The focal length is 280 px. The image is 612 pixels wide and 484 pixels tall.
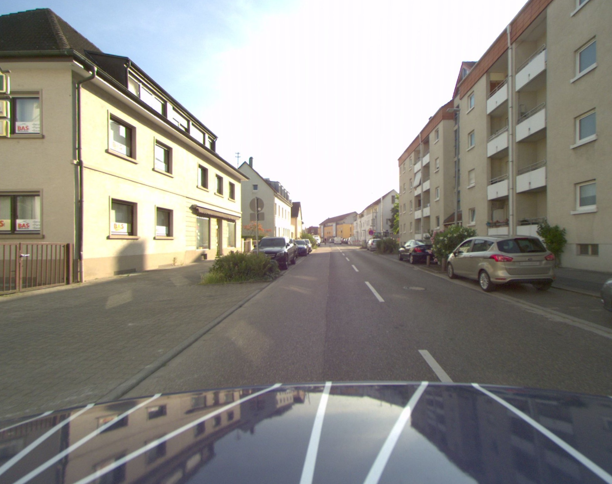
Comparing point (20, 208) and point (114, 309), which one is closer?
point (114, 309)

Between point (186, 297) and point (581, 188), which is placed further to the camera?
point (581, 188)

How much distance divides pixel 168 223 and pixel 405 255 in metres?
13.4

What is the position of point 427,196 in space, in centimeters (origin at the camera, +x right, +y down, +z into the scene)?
(1349, -504, 3023)

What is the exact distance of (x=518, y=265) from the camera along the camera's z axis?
6.78m

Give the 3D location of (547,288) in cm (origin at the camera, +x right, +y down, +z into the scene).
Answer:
(605, 117, 661)

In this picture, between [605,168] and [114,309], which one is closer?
[114,309]

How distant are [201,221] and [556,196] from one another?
19.8 meters

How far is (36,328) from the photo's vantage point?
5.84 m

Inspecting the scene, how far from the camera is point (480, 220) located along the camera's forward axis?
1828cm

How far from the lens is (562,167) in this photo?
11500mm

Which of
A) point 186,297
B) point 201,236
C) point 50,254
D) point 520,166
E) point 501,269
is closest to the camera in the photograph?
point 501,269

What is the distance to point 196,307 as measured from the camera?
23.8ft

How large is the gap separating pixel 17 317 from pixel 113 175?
651 centimetres

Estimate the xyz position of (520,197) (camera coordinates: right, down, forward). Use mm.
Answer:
(11761, -2439, 14512)

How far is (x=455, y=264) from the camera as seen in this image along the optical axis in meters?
9.45

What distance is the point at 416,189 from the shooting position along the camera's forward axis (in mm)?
33114

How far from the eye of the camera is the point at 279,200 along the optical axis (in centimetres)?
4308

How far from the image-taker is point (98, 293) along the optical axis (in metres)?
8.95

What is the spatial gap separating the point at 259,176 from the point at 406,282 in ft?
108

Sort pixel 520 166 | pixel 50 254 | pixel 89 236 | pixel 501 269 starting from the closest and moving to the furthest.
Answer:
pixel 501 269
pixel 50 254
pixel 89 236
pixel 520 166

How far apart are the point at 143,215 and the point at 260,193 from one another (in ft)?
90.8

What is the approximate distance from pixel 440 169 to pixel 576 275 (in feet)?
55.3
